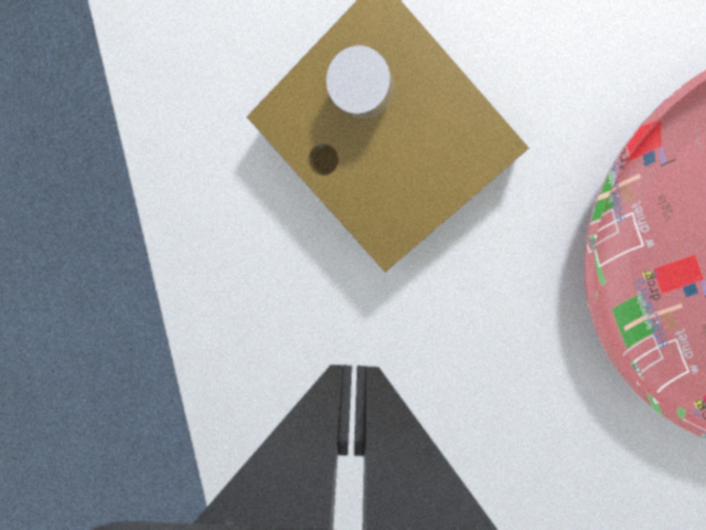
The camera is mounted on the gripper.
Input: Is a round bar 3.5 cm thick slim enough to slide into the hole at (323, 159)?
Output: no
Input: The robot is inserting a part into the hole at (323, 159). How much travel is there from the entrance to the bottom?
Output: 2.0 cm
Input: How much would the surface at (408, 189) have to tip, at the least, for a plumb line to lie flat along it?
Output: 90°
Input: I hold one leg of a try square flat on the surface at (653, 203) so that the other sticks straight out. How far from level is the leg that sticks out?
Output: 90°
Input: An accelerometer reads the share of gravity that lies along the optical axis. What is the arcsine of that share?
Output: 76°
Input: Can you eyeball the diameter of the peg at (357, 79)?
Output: 3.4 cm
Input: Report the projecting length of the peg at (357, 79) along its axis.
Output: 2.8 cm
